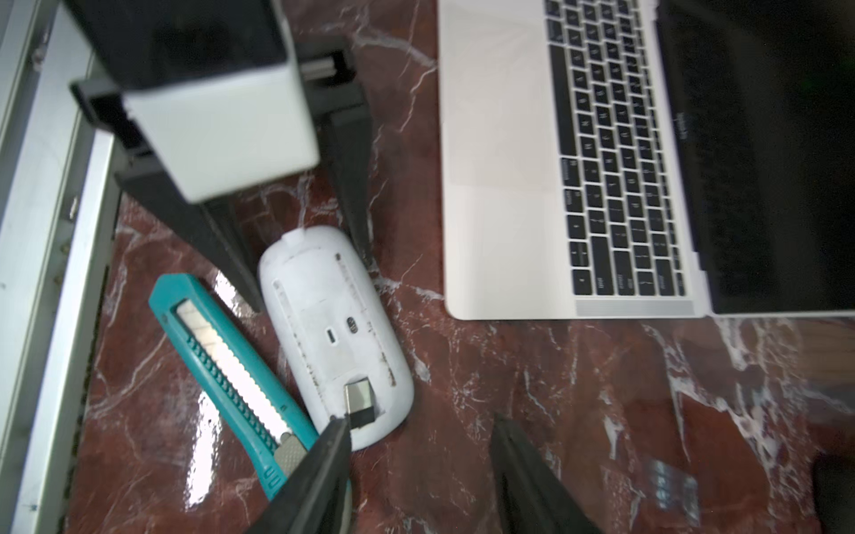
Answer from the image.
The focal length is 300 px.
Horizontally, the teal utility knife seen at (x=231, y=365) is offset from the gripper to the left.
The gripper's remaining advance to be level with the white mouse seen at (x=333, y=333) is 6.0 cm.
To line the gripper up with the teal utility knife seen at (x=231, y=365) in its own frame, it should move 10.0 cm left and 2.8 cm down.
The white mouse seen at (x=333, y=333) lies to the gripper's left.
